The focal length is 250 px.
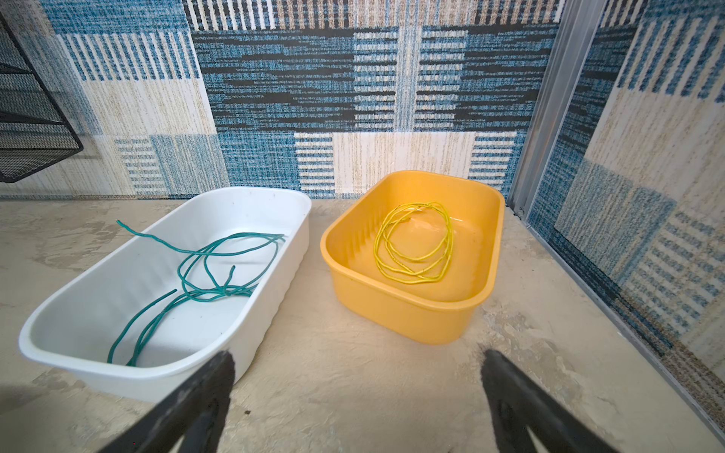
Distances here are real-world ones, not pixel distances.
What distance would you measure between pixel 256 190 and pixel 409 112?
11.04 inches

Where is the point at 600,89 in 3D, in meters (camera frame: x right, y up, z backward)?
(0.321, 0.166, -0.337)

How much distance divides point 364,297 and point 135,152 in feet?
1.752

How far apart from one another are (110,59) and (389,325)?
57.8 centimetres

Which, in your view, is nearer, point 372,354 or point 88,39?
point 372,354

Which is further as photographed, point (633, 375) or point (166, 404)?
point (633, 375)

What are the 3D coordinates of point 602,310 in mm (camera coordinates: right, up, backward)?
(255, -85, -266)

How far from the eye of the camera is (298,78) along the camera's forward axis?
1.382 ft

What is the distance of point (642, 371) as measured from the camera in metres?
0.216

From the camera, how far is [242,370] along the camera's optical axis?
20.5 cm

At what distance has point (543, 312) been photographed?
0.265 metres

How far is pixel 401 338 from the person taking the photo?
0.242m

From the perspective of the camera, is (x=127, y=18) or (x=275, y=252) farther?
(x=127, y=18)

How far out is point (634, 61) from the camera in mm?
294

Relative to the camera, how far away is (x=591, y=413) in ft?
0.627

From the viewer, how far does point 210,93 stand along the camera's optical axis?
43.5 centimetres

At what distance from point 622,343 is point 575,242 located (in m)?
0.178

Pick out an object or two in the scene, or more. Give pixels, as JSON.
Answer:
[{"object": "green cable", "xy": [225, 291]}, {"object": "yellow cable", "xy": [408, 278]}]
